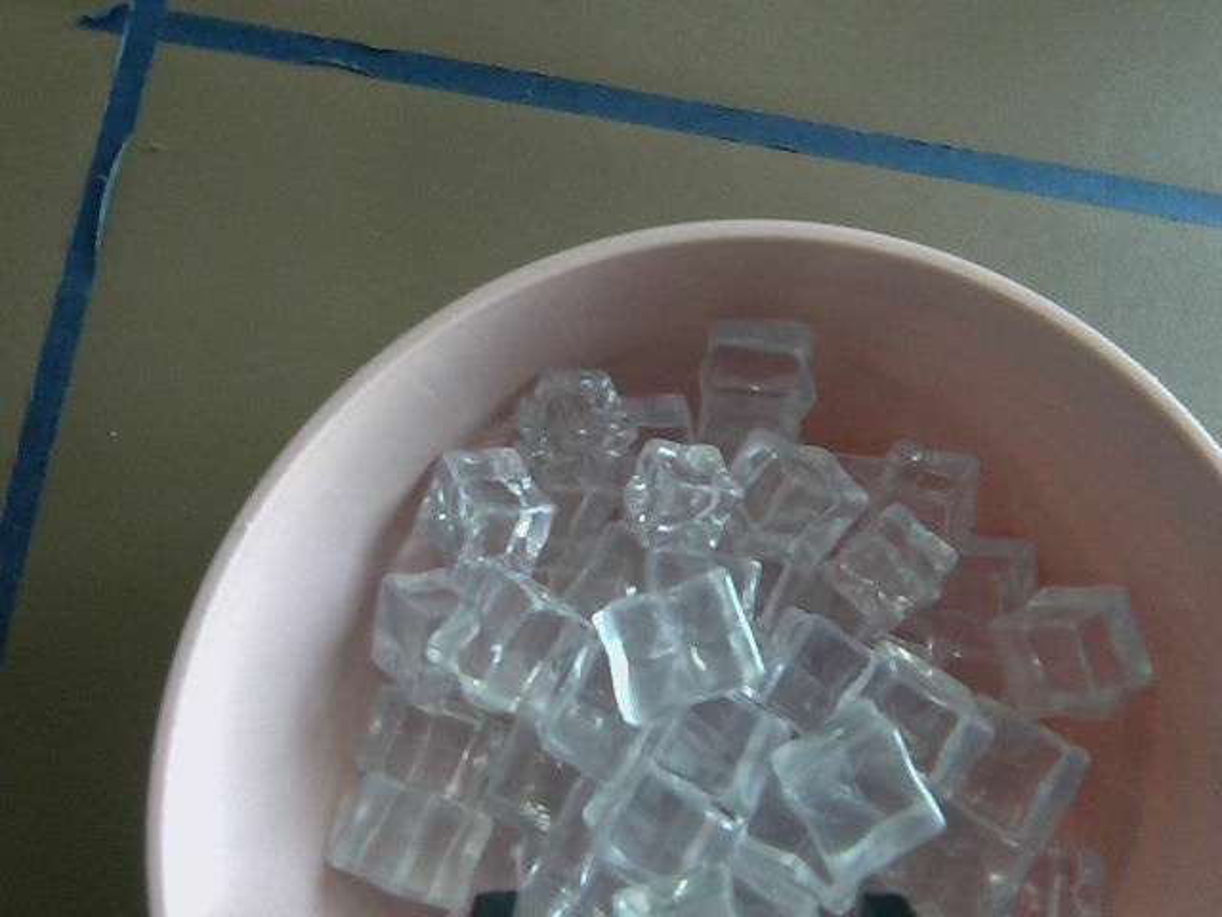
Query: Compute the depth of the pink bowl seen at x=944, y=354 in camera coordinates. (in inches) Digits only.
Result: 7.0
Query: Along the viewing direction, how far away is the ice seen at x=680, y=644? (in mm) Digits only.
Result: 165
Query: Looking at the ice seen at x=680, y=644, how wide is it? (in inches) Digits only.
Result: 1.0
